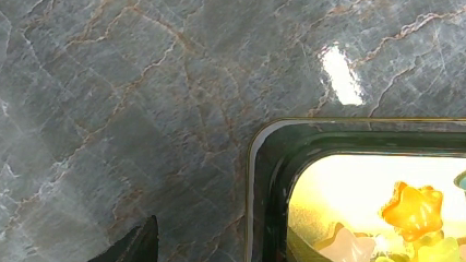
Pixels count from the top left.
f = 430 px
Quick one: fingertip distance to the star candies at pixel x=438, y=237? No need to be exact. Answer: About 9 cm.
